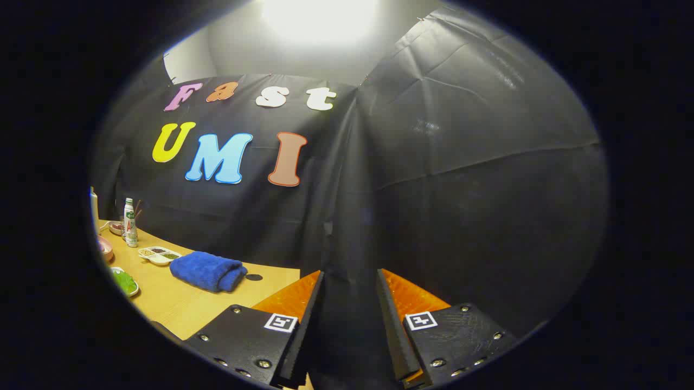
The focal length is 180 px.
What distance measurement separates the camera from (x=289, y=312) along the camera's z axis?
0.222 ft

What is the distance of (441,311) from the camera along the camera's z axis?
5.8cm

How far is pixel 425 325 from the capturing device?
5.0cm

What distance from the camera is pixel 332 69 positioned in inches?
21.22

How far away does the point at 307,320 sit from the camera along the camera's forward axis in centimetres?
6.2

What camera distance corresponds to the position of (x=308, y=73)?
551mm

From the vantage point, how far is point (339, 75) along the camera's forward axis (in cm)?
55.8

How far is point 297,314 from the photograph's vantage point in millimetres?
67
